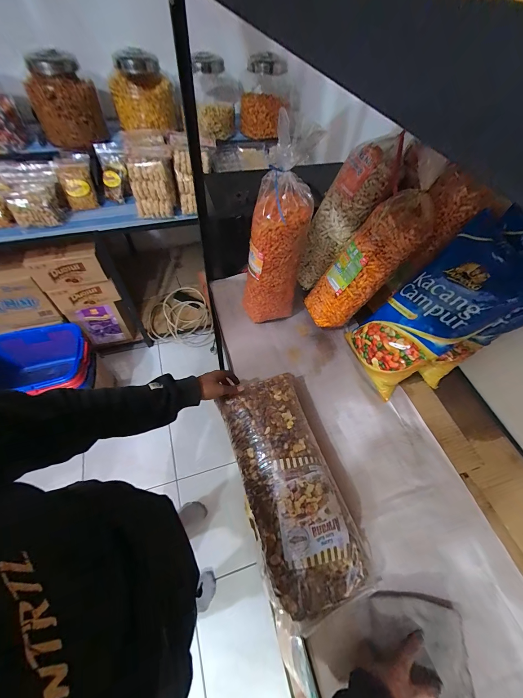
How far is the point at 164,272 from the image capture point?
196.5 centimetres

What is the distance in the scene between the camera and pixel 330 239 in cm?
83.9

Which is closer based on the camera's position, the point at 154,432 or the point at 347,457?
the point at 347,457

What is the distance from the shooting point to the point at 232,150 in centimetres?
139.3

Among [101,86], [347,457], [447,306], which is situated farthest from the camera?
[101,86]

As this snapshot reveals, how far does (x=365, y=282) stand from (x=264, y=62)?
1348 millimetres

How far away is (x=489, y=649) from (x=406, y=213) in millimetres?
855

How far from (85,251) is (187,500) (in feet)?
3.861

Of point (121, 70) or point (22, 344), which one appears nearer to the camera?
point (121, 70)

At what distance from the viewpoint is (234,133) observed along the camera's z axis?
56.16 inches

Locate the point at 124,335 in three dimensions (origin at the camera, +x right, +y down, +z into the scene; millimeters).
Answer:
(-798, -80, 1637)

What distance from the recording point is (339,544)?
1.611 ft

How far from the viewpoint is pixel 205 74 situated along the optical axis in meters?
1.220

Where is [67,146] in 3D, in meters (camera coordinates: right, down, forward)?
(-0.878, -0.914, 1.272)

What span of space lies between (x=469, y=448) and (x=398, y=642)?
45.4 centimetres

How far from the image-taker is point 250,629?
1.011 m

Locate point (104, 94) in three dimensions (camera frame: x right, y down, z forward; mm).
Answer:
(-682, -1101, 1220)

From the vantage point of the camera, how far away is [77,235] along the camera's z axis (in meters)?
1.114

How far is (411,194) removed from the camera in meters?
0.618

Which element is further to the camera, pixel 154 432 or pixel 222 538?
pixel 154 432

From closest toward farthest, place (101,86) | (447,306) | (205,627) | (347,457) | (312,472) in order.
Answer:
1. (312,472)
2. (447,306)
3. (347,457)
4. (205,627)
5. (101,86)

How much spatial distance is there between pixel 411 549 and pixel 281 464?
13.24 inches

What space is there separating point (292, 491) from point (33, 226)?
1.349 metres
